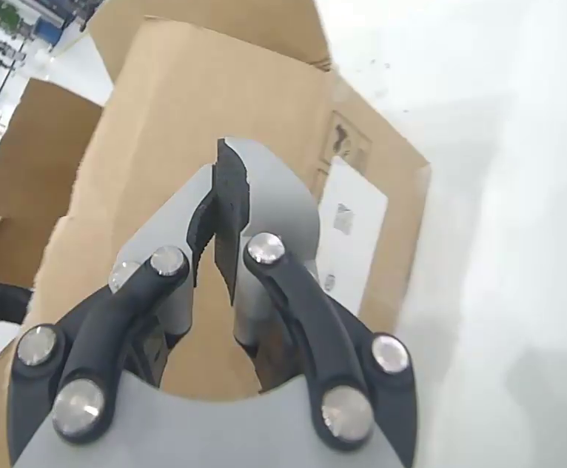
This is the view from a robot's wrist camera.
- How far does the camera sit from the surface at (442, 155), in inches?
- About 12.8in
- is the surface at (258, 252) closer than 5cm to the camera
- No
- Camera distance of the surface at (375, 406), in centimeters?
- About 7.1cm
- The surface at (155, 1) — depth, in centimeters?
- About 25.7cm
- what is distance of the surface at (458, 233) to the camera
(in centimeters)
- About 30.7cm
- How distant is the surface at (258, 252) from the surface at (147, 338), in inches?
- About 1.2in
